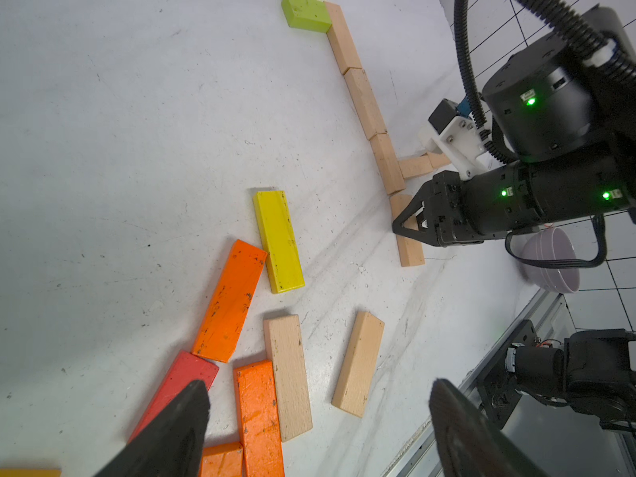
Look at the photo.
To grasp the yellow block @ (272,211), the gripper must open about 3.1 centimetres.
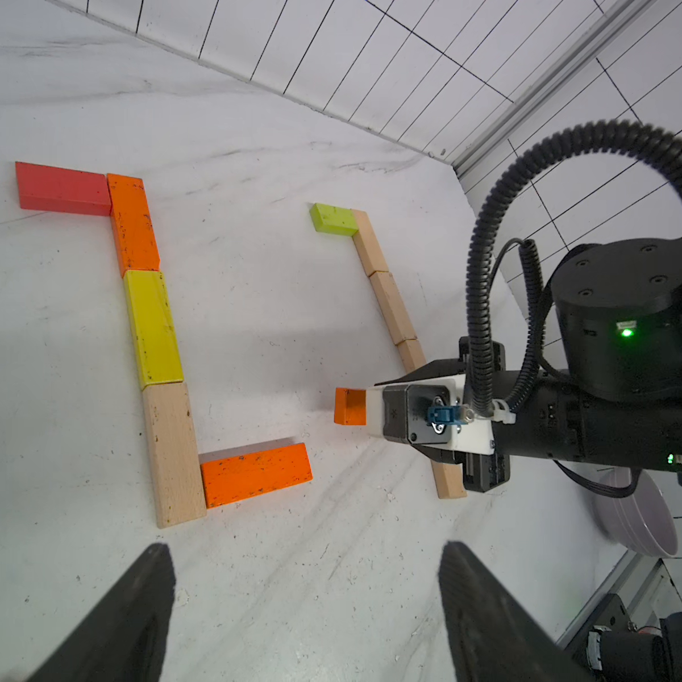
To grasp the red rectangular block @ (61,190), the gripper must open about 3.2 centimetres.
